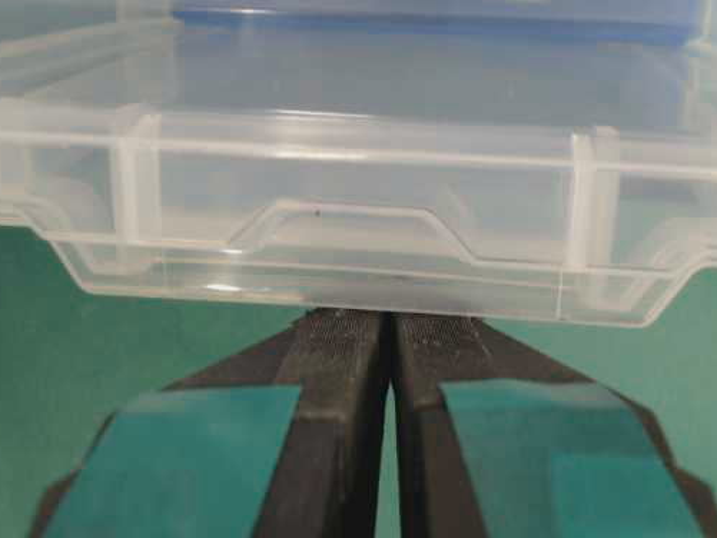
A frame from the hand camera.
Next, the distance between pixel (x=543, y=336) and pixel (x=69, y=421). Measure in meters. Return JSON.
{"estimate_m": 0.179}
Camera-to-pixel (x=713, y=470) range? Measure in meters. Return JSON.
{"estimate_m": 0.320}
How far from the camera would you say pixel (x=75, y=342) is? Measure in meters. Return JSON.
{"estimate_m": 0.336}
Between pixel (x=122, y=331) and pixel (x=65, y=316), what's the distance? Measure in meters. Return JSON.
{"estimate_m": 0.022}
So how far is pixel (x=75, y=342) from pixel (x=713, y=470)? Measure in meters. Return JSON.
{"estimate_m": 0.234}
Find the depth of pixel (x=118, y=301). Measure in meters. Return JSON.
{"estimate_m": 0.330}
